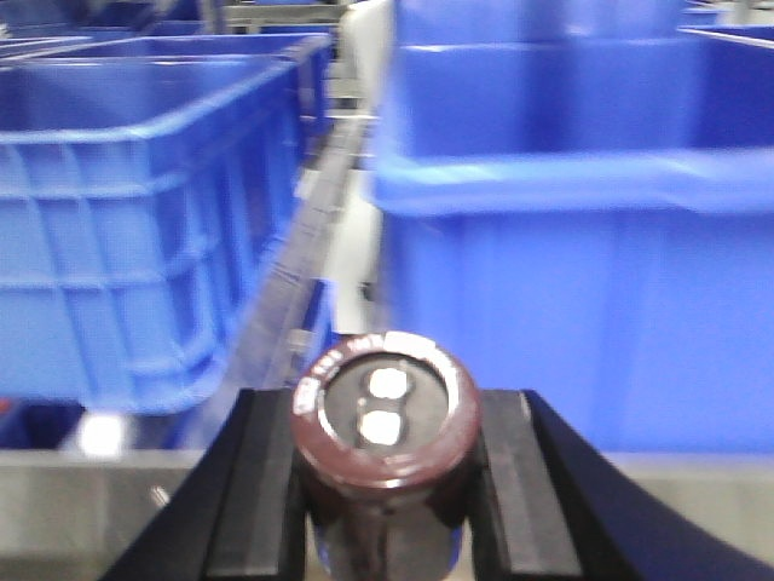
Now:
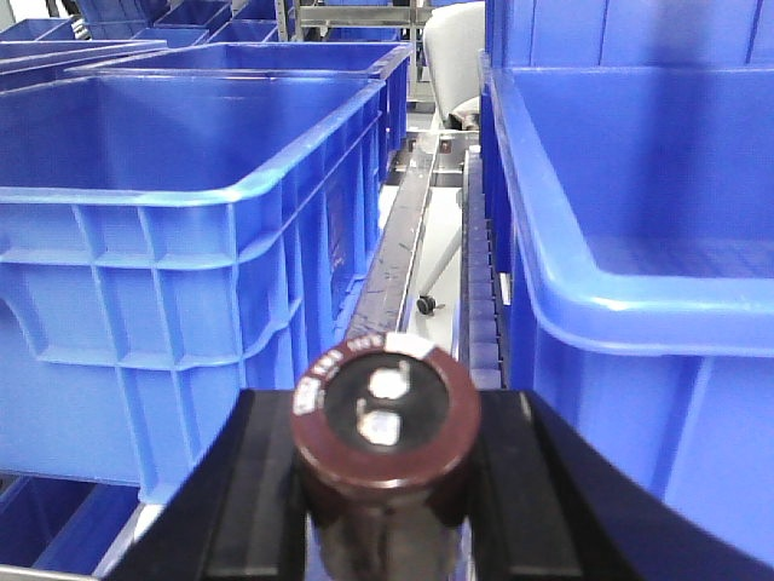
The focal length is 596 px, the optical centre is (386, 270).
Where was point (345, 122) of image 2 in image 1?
[252, 92]
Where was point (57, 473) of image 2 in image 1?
[5, 395]
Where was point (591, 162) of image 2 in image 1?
[482, 130]
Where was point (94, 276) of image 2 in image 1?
[28, 207]
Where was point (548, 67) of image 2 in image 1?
[439, 46]
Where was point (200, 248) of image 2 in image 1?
[119, 179]
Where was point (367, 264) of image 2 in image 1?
[289, 228]
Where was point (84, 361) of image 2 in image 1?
[25, 285]
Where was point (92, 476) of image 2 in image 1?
[37, 394]
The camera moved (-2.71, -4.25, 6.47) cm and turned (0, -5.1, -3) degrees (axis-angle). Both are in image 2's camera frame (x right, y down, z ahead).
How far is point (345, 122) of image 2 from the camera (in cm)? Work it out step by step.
Same point in image 1: (252, 92)
Lens distortion: small
Without the rotation = (252, 92) rotated by (0, 5.1, 3) degrees = (316, 89)
Parallax in y = 89 − 122 = -33 px
Pixels from centre = 89 − 270 = -181 px
Depth = (focal length × move down − pixels from centre × move ahead) ÷ parallax = (596 × (-4.25) − (-181) × 6.47) ÷ (-33) = (-2533 − (-1171.07)) ÷ (-33) = -1361.93 ÷ (-33) = 41.3 cm
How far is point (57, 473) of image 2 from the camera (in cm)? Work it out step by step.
Same point in image 1: (5, 395)
Lens distortion: small
Without the rotation = (5, 395) rotated by (0, 5.1, 3) degrees = (70, 371)
Parallax in y = 371 − 473 = -102 px
Pixels from centre = 371 − 270 = 101 px
Depth = (focal length × move down − pixels from centre × move ahead) ÷ parallax = (596 × (-4.25) − 101 × 6.47) ÷ (-102) = (-2533 − 653.47) ÷ (-102) = -3186.47 ÷ (-102) = 31.2 cm
